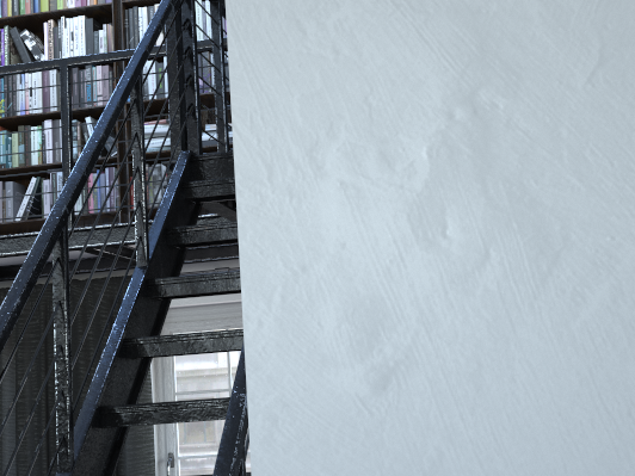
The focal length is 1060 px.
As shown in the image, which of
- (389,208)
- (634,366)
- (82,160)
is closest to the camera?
(634,366)

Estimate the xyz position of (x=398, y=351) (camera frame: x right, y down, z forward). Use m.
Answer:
(0.07, 0.09, 0.88)

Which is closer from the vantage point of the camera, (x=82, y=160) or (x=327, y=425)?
(x=327, y=425)

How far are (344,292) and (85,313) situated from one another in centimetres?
504

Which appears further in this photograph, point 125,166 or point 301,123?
point 125,166

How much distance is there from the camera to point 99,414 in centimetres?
268

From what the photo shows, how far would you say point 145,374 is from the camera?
9.74 feet

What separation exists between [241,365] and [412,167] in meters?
1.13

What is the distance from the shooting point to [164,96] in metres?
5.65

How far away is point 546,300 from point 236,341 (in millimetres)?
2017

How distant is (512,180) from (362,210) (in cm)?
13

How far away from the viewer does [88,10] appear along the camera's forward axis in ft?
19.1

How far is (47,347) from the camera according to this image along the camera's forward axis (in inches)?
228

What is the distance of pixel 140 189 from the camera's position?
3102 millimetres

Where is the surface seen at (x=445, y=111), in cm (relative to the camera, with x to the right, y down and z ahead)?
(11, -11, 90)

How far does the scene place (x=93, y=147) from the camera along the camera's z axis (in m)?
2.77

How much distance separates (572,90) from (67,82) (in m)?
4.43

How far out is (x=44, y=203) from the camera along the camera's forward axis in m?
5.71

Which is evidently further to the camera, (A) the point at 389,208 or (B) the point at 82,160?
(B) the point at 82,160

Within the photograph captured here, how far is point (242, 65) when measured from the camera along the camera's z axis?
3.09ft

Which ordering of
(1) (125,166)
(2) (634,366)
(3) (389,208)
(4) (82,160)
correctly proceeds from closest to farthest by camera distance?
(2) (634,366)
(3) (389,208)
(4) (82,160)
(1) (125,166)

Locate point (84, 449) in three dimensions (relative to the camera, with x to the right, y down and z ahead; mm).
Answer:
(-559, 505, 2574)

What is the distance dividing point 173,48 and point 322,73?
9.48ft
